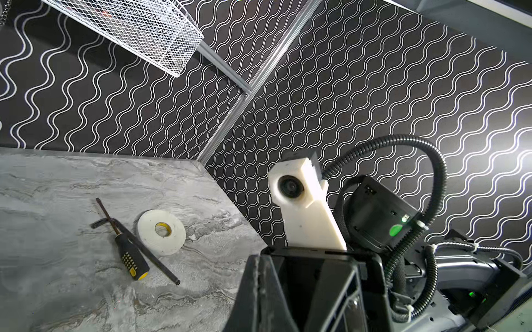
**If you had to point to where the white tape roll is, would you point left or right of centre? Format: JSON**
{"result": "left"}

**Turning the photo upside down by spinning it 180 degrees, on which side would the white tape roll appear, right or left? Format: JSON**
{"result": "right"}

